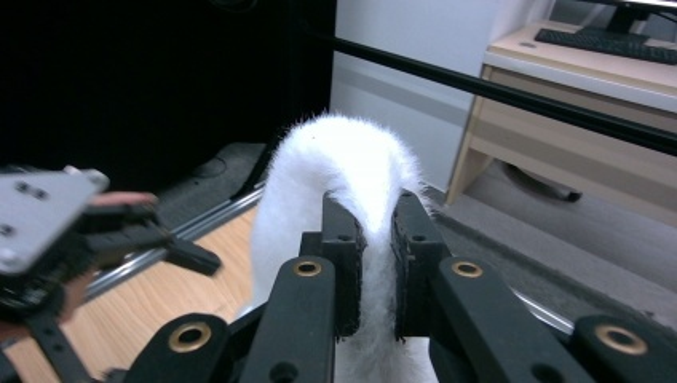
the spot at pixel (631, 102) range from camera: 3.3 feet
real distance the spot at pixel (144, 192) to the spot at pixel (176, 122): 1.1 feet
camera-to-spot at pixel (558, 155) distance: 4.1 feet
